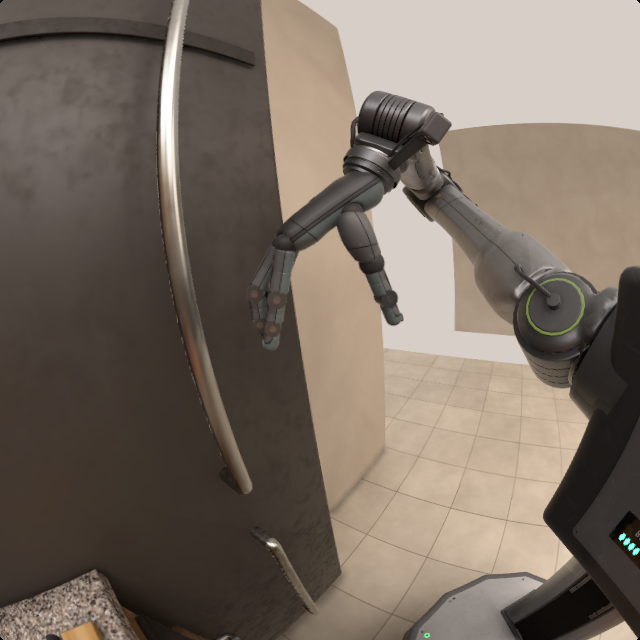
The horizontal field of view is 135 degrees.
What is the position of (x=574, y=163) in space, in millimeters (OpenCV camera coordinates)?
(2953, -1816, 1760)

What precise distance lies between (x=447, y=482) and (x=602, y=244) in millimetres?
3203

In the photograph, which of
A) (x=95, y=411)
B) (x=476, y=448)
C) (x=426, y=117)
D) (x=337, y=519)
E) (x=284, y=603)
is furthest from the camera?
(x=476, y=448)

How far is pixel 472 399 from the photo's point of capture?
6.156ft

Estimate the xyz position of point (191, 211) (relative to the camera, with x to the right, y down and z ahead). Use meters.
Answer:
(-0.174, -0.147, 0.318)

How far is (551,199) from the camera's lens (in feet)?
6.964

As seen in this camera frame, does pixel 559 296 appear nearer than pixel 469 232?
Yes

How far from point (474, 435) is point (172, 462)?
179.7 cm

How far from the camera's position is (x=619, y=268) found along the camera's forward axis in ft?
5.685

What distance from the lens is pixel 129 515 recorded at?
9.62 inches

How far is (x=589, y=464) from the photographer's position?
0.439 feet

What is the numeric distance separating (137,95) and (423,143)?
36.6 centimetres

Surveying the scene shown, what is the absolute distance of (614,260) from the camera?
176.1cm

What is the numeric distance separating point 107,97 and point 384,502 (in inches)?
66.02

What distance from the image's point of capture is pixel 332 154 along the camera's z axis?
96.1cm

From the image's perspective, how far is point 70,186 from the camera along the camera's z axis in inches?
7.29

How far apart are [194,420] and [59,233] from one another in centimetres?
30.2

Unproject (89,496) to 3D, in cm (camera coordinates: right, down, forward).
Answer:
(-29.7, 22.7, 20.4)

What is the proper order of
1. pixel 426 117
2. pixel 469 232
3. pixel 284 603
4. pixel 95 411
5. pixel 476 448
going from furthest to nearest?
pixel 476 448 > pixel 284 603 > pixel 469 232 > pixel 95 411 > pixel 426 117

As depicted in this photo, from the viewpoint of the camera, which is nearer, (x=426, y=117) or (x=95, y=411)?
(x=426, y=117)

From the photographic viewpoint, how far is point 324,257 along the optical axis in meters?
0.966

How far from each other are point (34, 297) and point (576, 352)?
1.773ft

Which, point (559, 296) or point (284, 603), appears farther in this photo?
point (284, 603)
